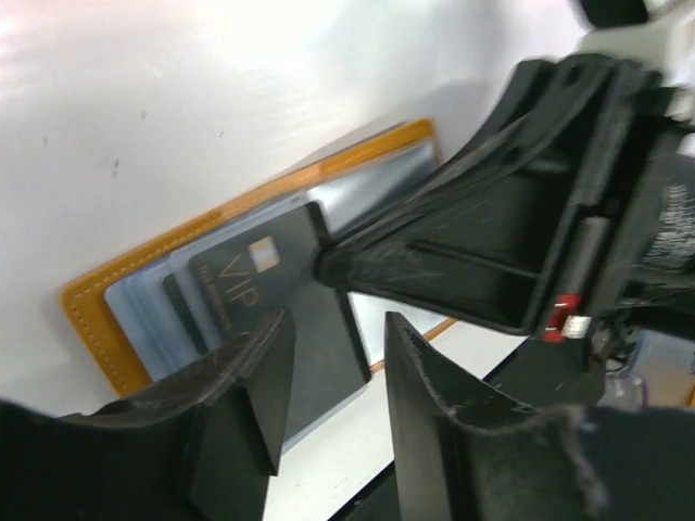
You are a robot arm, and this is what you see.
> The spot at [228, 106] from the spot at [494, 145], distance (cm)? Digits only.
10
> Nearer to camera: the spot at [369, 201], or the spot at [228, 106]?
spot at [228, 106]
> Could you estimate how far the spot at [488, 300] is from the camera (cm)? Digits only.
18
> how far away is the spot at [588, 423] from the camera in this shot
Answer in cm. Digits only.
3
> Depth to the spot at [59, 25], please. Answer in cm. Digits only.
13
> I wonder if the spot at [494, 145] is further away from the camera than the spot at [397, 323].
yes
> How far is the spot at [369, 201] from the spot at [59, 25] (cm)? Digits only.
12
